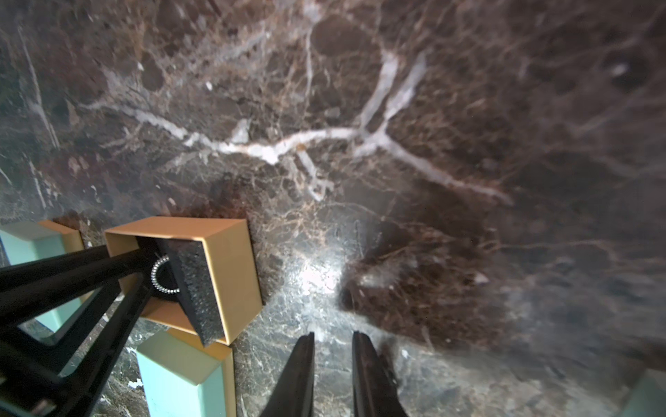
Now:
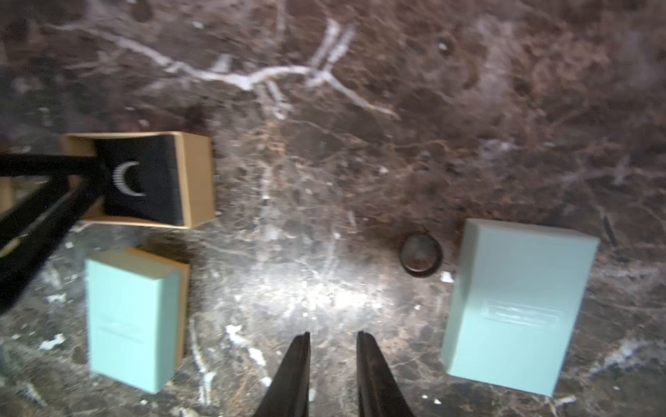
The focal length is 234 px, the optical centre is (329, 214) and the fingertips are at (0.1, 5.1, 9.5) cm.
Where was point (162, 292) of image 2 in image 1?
[203, 396]
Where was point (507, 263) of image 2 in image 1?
out of view
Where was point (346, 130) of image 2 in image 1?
[415, 218]
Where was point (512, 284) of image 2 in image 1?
out of view
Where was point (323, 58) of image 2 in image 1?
[375, 113]
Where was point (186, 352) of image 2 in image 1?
out of view
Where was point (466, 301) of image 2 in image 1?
out of view
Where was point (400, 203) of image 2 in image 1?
[510, 328]
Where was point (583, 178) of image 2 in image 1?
out of view
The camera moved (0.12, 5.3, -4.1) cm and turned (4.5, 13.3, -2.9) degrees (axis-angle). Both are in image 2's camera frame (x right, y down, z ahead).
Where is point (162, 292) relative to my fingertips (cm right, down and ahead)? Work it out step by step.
Match in image 1: (203, 396)
Lens distortion: small
Corrected for the turn = (203, 396) rotated by (-4.5, -13.3, 2.9) degrees = (94, 458)
Disparity in y = 458 − 292 = 166 px
Pixels from centre = 458 − 214 = 244 px
Depth = (focal length × move down − pixels from centre × move ahead) ÷ disparity = (234 × 5.3 − 244 × (-4.1)) ÷ 166 = (1240.2 − (-1000.4)) ÷ 166 = 2240.6 ÷ 166 = 13.5 cm
Right of the camera ≈ -9.7 cm
Down from the camera ≈ 4.2 cm
From the fingertips = (right, down, depth) − fingertips = (-9.7, 4.2, 13.5) − (0.1, 5.1, 9.5) = (-9.8, -0.9, 4.0) cm
Is that point where the fingertips would close? no
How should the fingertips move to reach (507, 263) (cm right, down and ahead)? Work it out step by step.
Match in image 1: out of view, so can't triangulate
Estimated depth ≈ 11.3 cm
Right of the camera ≈ 8.6 cm
Down from the camera ≈ 2.2 cm
From the fingertips = (right, down, depth) − fingertips = (8.6, 2.2, 11.3) − (0.1, 5.1, 9.5) = (8.5, -2.9, 1.8) cm
Is that point where the fingertips would close? no
